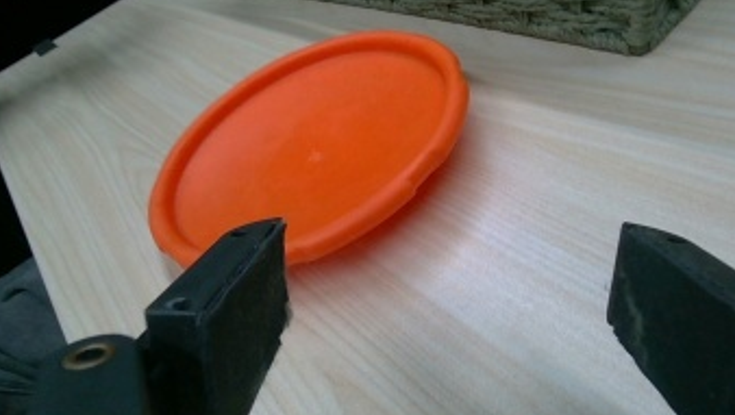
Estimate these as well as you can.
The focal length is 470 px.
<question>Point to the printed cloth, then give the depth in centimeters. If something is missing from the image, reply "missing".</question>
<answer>missing</answer>
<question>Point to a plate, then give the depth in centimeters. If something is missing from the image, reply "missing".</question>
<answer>312,148, 22.5 cm</answer>
